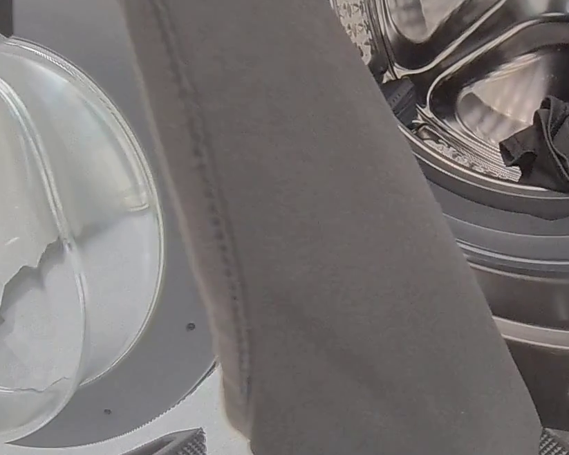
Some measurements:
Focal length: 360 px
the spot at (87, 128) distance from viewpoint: 25.2 centimetres
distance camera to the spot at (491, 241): 21.1 centimetres
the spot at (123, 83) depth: 24.9 centimetres
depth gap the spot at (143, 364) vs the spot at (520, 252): 10.6 centimetres
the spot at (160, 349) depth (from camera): 30.7 centimetres
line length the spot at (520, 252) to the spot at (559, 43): 30.3 centimetres
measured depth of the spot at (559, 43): 31.0 centimetres
